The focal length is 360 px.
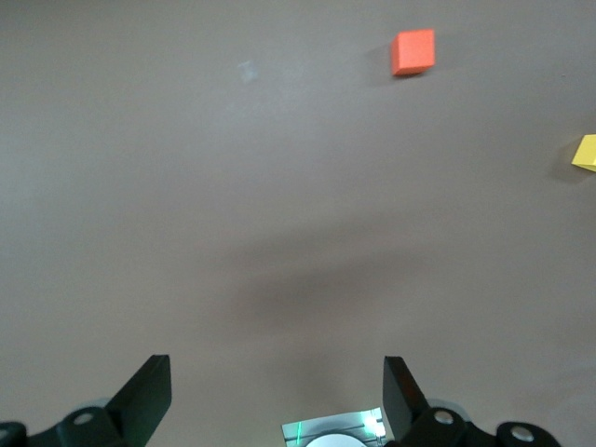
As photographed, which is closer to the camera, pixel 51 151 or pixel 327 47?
pixel 327 47

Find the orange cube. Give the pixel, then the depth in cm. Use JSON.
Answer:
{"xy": [413, 52], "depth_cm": 50.3}

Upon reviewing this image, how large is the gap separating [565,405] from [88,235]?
0.935 metres

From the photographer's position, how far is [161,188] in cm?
59.8

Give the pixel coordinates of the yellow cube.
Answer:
[587, 152]

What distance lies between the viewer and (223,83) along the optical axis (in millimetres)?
560

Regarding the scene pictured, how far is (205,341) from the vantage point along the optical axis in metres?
0.661

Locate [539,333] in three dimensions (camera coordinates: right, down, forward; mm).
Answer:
(436, 194, 654)

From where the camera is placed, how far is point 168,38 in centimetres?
54.7

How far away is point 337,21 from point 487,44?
231 mm

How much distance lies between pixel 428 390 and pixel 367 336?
0.548 feet

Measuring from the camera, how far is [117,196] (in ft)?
1.974

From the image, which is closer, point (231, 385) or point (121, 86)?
point (121, 86)

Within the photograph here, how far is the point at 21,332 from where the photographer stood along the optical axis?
66.0 centimetres

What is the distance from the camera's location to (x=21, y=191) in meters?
0.601

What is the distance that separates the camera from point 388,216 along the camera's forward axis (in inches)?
23.88

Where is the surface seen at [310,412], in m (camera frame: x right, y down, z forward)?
(0.019, 0.357, 0.695)

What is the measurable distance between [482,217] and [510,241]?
0.068 m

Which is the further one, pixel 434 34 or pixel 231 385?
pixel 231 385
